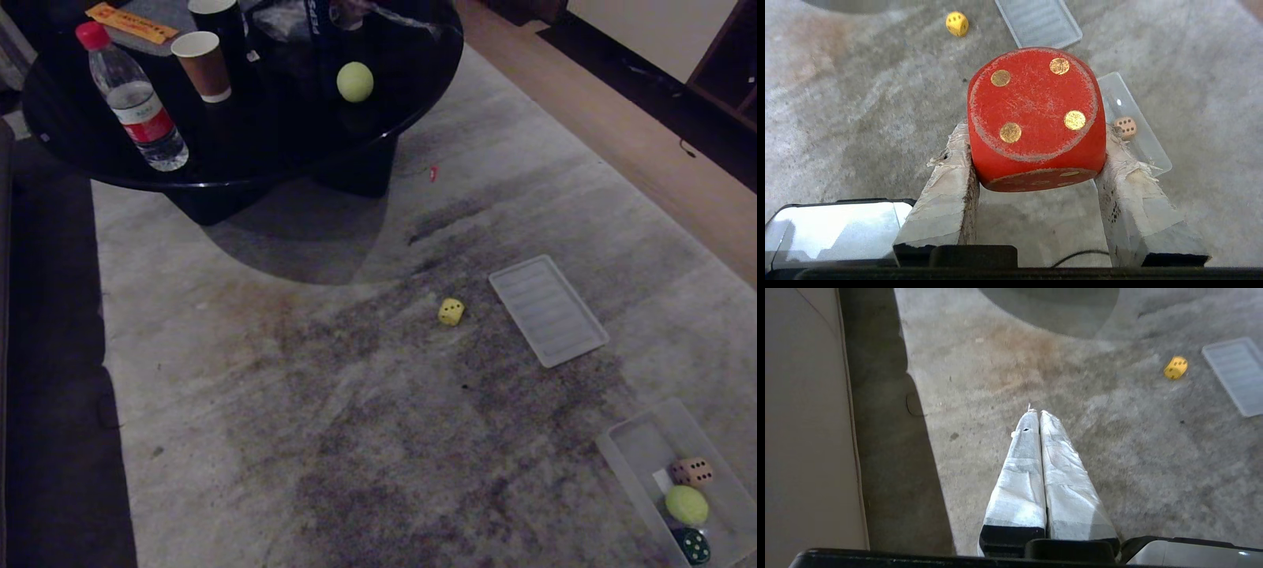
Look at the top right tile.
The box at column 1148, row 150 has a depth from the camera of 24 inches.
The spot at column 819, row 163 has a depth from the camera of 28 inches.
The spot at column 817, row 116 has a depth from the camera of 30 inches.
